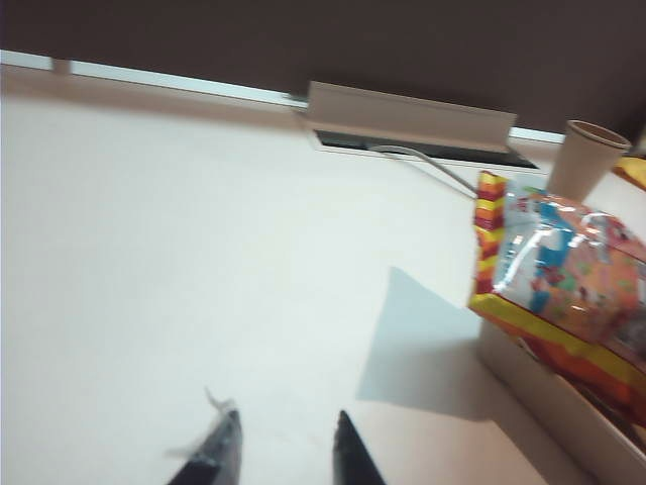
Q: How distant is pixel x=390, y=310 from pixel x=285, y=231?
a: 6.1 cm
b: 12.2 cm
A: b
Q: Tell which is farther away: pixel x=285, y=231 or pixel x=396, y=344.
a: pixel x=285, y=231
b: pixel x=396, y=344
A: a
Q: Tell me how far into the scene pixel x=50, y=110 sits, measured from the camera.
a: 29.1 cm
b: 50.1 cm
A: b
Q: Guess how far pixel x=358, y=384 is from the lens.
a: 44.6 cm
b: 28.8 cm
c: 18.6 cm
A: b
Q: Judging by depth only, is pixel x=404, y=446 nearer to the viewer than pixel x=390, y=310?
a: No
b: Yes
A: b
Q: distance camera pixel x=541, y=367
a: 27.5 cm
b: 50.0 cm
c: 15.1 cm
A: a
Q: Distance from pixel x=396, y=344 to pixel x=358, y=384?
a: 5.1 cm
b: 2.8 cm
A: a
